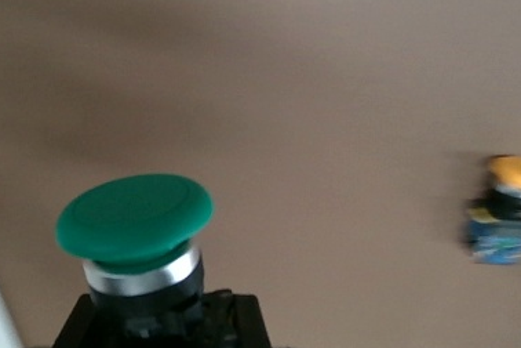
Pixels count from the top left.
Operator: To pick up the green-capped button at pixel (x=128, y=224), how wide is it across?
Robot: approx. 3.9 cm
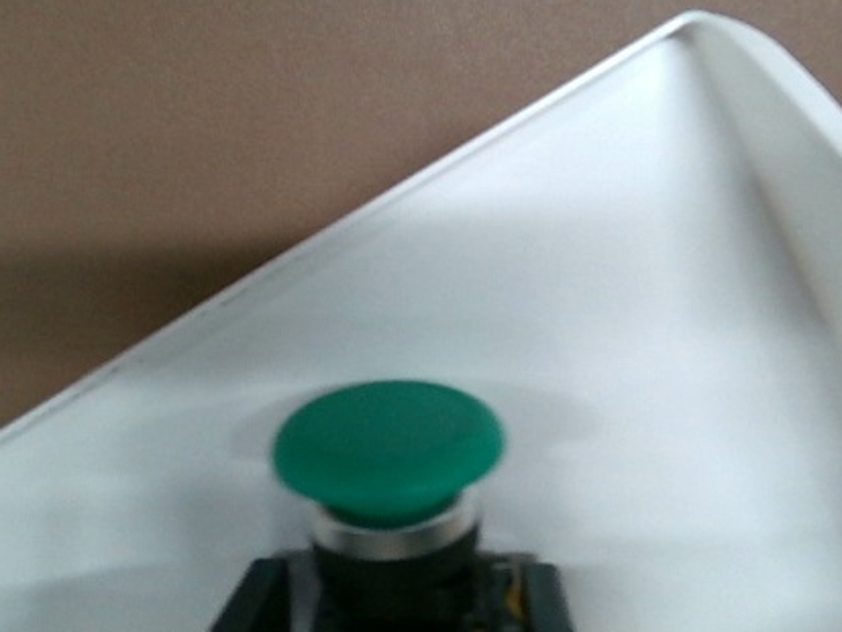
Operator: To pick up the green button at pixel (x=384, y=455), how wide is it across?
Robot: approx. 4.0 cm
